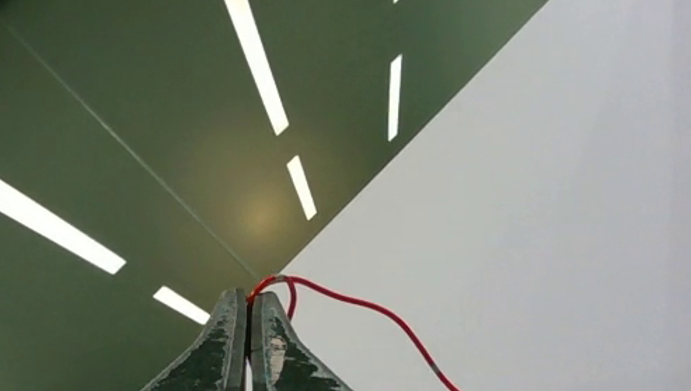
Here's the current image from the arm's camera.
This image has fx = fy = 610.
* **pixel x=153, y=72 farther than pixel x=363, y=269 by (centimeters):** 25.1
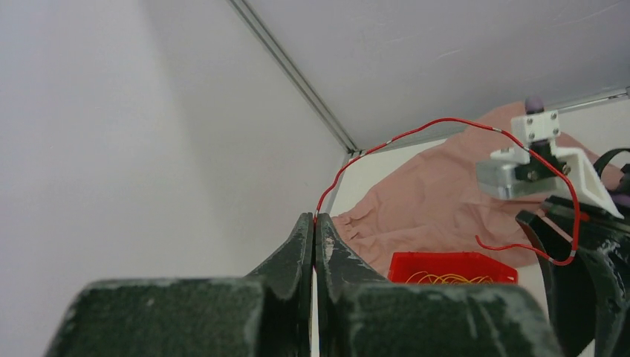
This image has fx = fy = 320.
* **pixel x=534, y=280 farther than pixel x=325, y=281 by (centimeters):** 39.6
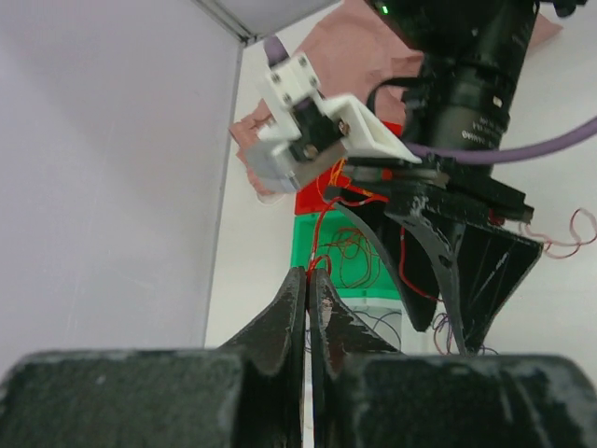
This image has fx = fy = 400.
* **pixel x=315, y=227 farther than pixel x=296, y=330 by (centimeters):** 51.5
